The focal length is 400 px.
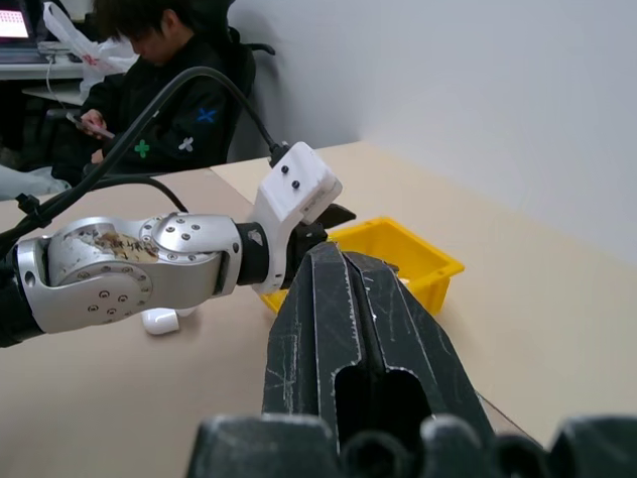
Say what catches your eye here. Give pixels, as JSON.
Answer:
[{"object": "seated person", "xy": [146, 89]}]

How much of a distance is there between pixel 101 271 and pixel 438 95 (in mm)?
678

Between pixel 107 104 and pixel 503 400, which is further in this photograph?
pixel 107 104

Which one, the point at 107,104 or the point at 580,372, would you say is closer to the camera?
the point at 580,372

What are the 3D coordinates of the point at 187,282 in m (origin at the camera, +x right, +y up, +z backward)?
(-0.086, -0.029, -0.259)

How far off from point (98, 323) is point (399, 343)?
9.44 inches

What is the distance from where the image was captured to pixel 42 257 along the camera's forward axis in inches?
9.04

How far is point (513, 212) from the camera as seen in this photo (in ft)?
2.228

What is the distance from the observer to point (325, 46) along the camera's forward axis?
3.149 feet

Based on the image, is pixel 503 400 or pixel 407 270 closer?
pixel 503 400

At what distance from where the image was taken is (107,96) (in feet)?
4.206

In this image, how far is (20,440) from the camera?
0.285m

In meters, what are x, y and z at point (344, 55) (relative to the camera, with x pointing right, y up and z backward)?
(0.059, 0.422, -0.914)

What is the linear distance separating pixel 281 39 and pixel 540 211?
837mm

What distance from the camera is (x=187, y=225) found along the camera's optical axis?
0.859 feet

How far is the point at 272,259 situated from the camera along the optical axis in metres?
0.286

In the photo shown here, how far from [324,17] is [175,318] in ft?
2.750

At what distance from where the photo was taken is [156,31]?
3.408 ft
